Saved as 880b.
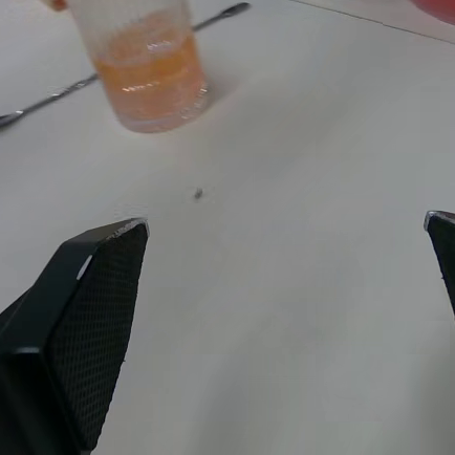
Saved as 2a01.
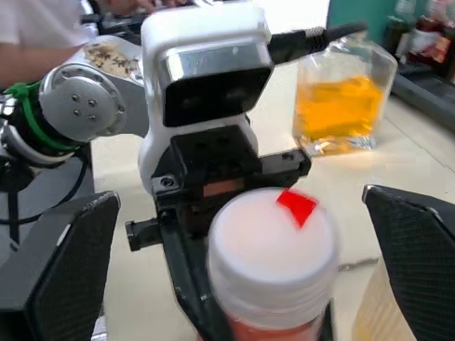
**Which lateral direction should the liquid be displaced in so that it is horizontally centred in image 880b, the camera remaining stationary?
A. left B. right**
B.

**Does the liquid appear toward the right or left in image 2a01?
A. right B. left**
A.

